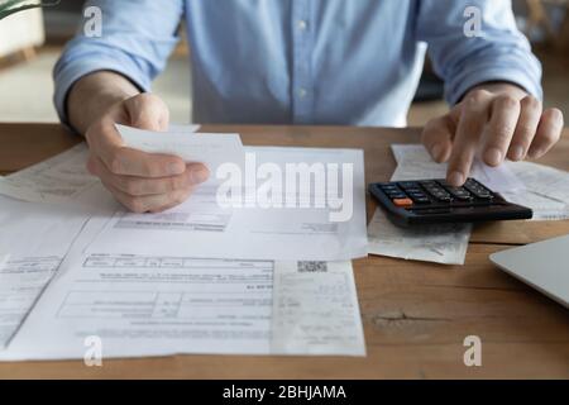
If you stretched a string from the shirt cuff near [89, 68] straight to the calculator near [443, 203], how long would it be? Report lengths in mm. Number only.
451
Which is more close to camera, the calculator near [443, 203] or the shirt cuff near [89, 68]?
calculator
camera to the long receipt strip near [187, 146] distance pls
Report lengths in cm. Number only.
69.0
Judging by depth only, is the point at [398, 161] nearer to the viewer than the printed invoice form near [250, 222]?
no
